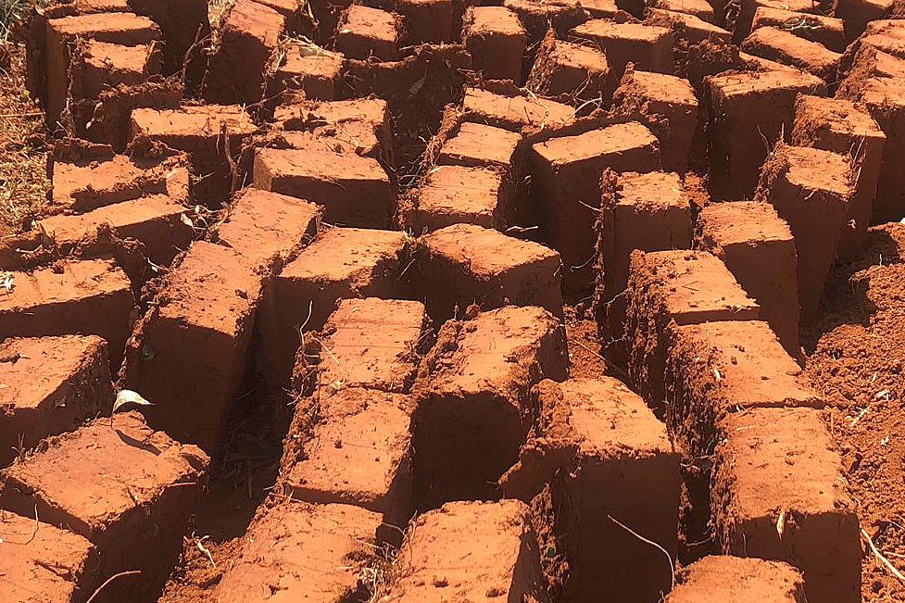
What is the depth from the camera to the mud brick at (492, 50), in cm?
523.0
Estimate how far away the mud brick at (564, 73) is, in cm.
487.1
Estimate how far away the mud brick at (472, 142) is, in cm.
420.7
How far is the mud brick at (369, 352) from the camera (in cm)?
327.5
